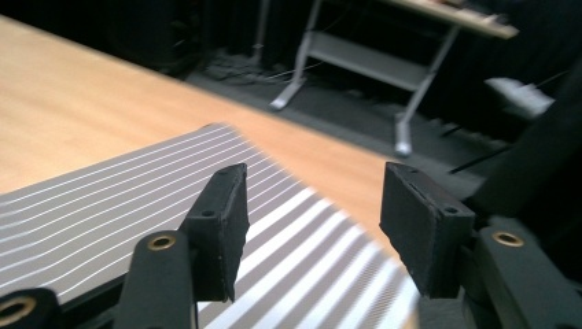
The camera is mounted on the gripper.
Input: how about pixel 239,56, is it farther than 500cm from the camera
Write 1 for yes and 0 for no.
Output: 0
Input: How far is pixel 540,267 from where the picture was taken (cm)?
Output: About 5.5cm
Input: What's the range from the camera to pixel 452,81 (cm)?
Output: About 179.2cm
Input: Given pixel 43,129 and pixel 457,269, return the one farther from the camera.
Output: Pixel 43,129
